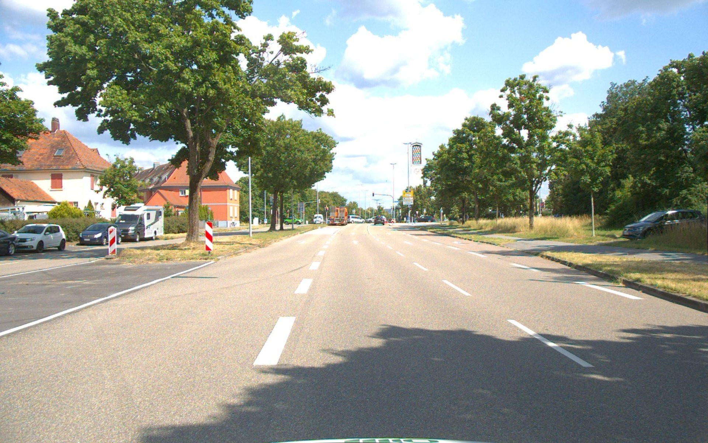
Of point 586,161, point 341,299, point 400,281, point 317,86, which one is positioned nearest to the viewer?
point 341,299

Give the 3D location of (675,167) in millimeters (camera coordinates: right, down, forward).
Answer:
(25775, -3919, 48660)

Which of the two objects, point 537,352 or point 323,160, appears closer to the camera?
point 537,352

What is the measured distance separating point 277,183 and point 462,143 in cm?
2286

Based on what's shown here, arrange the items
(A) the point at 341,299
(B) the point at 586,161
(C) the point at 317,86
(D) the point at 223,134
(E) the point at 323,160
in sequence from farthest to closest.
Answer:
(E) the point at 323,160
(B) the point at 586,161
(D) the point at 223,134
(C) the point at 317,86
(A) the point at 341,299

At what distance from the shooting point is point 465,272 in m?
17.1

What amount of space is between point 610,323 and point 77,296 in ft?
31.5

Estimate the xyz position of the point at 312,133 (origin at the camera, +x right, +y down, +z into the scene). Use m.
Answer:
(-4.87, -8.22, 61.18)

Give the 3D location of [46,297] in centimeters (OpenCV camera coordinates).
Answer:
(-616, 149, 1172)

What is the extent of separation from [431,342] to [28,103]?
1326 inches

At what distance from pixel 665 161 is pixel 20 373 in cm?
5472

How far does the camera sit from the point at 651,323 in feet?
29.5

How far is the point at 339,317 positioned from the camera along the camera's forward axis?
29.9 ft

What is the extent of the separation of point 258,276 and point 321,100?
48.9ft

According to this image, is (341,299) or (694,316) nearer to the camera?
(694,316)

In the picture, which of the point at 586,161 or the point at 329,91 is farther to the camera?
the point at 586,161

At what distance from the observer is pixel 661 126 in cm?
4894

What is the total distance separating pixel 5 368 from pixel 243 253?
19309mm

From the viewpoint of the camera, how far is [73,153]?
60.4 metres

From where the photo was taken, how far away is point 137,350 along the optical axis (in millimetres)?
6861

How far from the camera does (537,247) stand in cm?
3091

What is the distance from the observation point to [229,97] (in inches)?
928

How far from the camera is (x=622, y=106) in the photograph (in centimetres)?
5885
